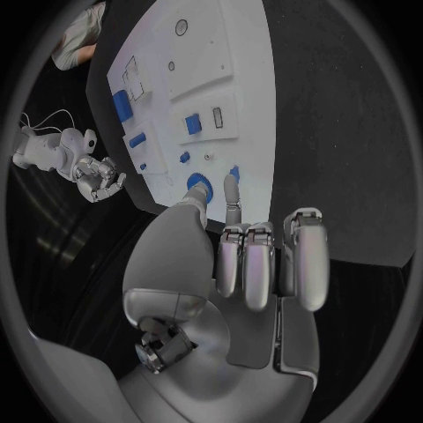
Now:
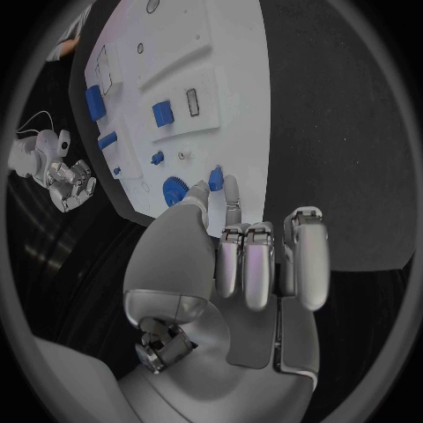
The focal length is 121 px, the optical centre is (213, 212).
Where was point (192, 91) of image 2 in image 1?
[217, 109]
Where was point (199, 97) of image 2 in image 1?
[223, 114]
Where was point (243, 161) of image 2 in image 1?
[255, 164]
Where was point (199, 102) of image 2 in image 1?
[223, 118]
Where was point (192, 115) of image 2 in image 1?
[217, 127]
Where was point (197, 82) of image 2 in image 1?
[222, 103]
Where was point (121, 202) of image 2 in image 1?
[141, 195]
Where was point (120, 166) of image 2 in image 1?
[146, 163]
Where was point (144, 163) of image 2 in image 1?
[170, 161]
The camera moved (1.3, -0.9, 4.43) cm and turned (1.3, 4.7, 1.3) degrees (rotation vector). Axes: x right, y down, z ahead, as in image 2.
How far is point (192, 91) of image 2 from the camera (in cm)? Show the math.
Same point in image 1: (217, 109)
Lens distortion: too large to triangulate
Depth ≈ 9.9 cm
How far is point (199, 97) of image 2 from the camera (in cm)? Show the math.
Same point in image 1: (223, 114)
Lens distortion: too large to triangulate
Depth ≈ 10.1 cm
